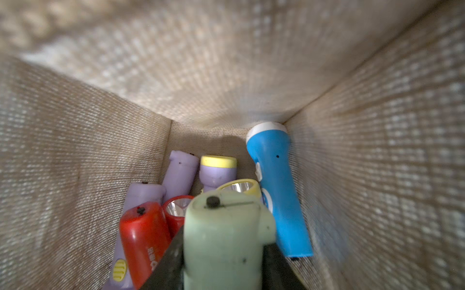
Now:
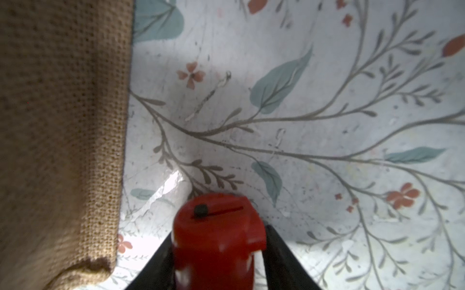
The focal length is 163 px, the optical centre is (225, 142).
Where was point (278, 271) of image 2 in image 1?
on the gripper
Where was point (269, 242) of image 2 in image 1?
on the gripper
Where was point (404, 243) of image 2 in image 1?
out of view
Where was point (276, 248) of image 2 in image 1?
on the gripper
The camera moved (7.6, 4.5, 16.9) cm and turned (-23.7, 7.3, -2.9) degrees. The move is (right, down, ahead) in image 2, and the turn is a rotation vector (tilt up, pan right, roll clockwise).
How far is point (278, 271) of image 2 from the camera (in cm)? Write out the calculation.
In image 1: it moves with the camera, so can't triangulate
Depth by eye ~ 6.9 cm
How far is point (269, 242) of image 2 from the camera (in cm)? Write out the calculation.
In image 1: it moves with the camera, so can't triangulate
Depth by eye ~ 8.0 cm
